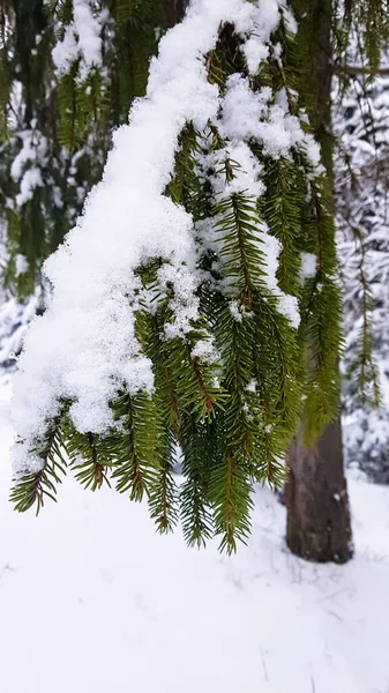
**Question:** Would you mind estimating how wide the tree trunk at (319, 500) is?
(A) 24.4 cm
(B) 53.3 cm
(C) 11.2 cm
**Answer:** A

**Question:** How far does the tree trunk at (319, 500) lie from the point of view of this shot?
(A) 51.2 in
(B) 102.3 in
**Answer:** B

